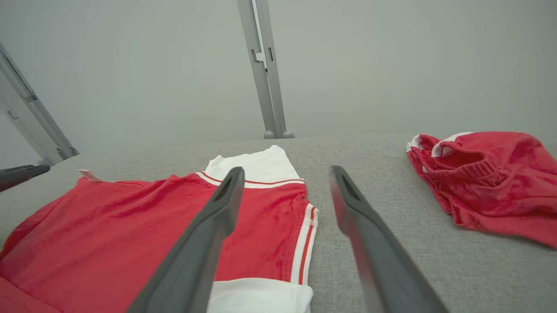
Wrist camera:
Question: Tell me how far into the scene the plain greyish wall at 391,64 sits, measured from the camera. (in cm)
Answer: 55.8 cm

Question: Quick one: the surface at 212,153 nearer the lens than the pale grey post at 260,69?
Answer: Yep

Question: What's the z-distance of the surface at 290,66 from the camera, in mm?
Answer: 614 mm

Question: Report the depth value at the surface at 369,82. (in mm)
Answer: 593 mm

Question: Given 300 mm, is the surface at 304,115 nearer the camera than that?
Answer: Nope

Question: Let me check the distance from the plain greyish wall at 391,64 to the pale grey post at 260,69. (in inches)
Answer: 14.3 in

